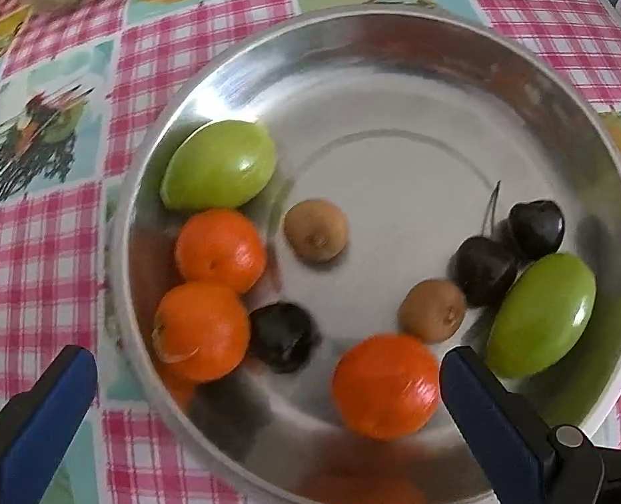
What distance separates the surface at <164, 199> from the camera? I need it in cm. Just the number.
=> 17.3
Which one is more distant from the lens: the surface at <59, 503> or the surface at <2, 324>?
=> surface at <2, 324>
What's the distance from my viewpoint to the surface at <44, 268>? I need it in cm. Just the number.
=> 19.8
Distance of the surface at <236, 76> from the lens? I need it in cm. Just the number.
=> 19.0
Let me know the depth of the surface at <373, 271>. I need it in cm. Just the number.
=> 18.2
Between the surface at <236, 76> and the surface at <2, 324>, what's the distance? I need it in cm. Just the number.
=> 19.9
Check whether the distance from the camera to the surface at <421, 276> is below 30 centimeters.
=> Yes
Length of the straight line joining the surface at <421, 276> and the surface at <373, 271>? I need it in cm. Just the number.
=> 2.2
